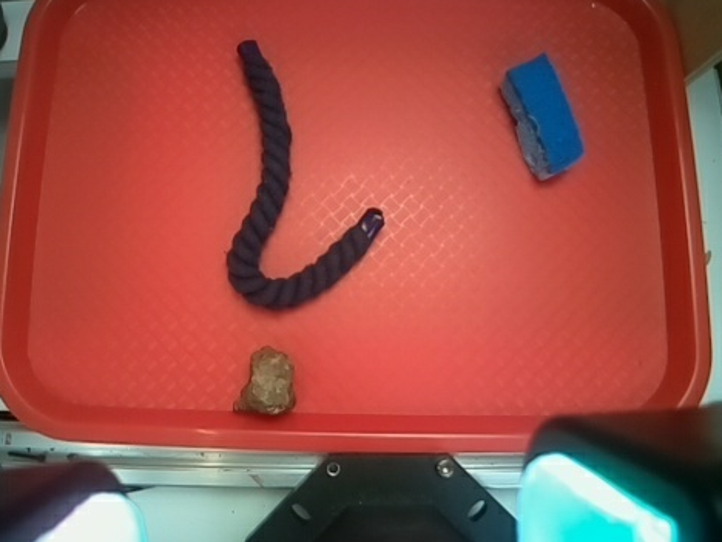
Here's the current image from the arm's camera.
Depth reading at the spot at (x=153, y=93)? Roughly is fine.
=> ~30 cm.
Depth reading at the spot at (x=249, y=502)? Roughly is fine.
=> ~28 cm.
Depth reading at the spot at (x=250, y=434)? Roughly is fine.
=> ~27 cm.
Depth reading at the spot at (x=534, y=312)? Roughly is fine.
=> ~30 cm.
Depth reading at the spot at (x=489, y=116)? Roughly is fine.
=> ~32 cm.
Depth reading at the spot at (x=281, y=175)? Roughly is fine.
=> ~29 cm.
What's the z-distance of the spot at (x=378, y=176) from the camera? Roughly is fine.
=> ~31 cm.
I'd like to know the distance between the spot at (x=281, y=175) and the spot at (x=153, y=93). Roughly is fine.
=> ~10 cm.
